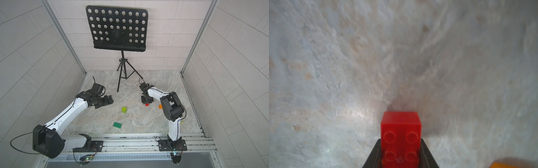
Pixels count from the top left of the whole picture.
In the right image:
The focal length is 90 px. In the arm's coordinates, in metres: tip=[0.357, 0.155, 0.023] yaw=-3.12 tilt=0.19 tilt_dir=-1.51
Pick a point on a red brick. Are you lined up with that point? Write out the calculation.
Red brick: at (401, 138)
Spot straight below the gripper: (399, 142)
Offset right in the picture ≈ 0.001 m
Offset up in the picture ≈ 0.021 m
Picture right, in the arm's axes = (cos(yaw), sin(yaw)) = (cos(-3.12), sin(-3.12)) = (-1.000, -0.022)
Picture up, in the arm's axes = (-sin(yaw), cos(yaw)) = (0.022, -1.000)
Move = offset right × picture right + offset up × picture up = 0.001 × (-1.000, -0.022) + 0.021 × (0.022, -1.000) = (-0.001, -0.021) m
Target = tip + move = (0.357, 0.155) + (-0.001, -0.021) = (0.356, 0.134) m
Length of the move = √((-0.001)² + (-0.021)²) = 0.021 m
Lined up (within 0.02 m)? 0.021 ≥ 0.02, so no
